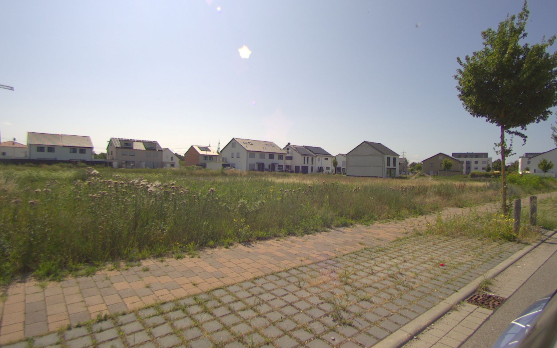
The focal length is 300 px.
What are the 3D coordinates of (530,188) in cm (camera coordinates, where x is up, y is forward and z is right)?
(-102, 2244, 1864)

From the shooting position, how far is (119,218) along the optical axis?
15.9ft

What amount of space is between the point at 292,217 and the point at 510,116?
6.84 metres

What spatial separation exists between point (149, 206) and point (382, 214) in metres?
6.51

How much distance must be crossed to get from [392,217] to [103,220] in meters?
7.46

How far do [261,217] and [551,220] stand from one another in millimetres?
9181

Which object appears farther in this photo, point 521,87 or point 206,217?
point 521,87

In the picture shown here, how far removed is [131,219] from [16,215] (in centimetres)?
158

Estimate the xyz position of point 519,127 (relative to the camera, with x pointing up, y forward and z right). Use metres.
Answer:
(1.23, 8.37, 6.66)

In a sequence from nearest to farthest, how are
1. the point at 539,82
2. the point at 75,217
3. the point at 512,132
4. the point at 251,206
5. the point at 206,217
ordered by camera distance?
1. the point at 75,217
2. the point at 206,217
3. the point at 251,206
4. the point at 539,82
5. the point at 512,132

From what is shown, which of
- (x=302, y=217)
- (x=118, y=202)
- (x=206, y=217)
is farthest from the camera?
(x=302, y=217)

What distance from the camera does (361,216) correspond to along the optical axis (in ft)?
28.3

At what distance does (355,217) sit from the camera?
845 centimetres

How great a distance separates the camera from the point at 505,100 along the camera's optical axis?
836 centimetres

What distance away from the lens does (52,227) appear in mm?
4417

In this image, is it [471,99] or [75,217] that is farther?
[471,99]

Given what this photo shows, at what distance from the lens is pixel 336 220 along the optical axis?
7.63 metres

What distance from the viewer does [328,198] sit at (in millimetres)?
8963

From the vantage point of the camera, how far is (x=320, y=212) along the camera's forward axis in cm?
774

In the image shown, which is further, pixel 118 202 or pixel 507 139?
pixel 507 139

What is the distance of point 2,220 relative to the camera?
409cm

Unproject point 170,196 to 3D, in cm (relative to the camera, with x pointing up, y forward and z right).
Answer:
(-45, 624, -223)

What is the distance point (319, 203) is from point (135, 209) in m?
4.79
